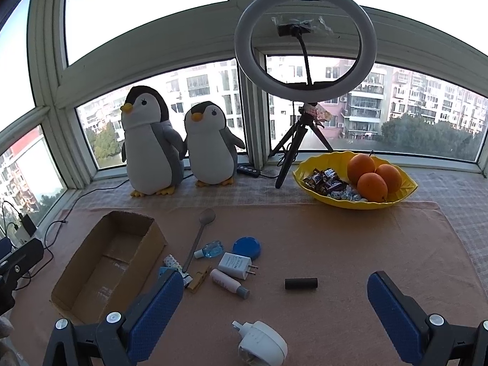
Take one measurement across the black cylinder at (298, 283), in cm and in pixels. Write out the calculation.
Real size: about 5.3 cm
Opposite edges: (284, 284), (318, 283)
Apparent size = sqrt((318 - 284)^2 + (284 - 283)^2) = 34 px
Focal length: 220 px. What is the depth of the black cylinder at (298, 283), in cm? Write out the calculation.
Distance from the camera = focal length * real size / apparent size = 220 * 5.3 / 34 = 34.3 cm
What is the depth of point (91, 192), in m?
0.59
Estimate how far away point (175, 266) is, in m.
0.36
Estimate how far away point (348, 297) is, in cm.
31.3
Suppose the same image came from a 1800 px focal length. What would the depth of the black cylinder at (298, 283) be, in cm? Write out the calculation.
Distance from the camera = focal length * real size / apparent size = 1800 * 5.3 / 34 = 280.6 cm
